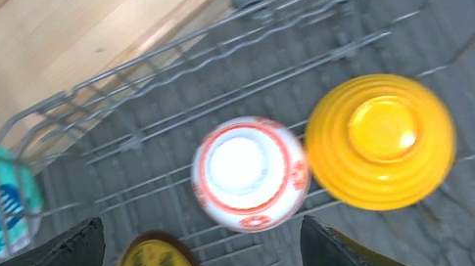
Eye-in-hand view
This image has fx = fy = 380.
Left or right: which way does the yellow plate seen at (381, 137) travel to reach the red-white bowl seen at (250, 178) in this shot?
Left
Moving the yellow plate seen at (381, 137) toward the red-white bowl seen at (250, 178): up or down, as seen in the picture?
Down
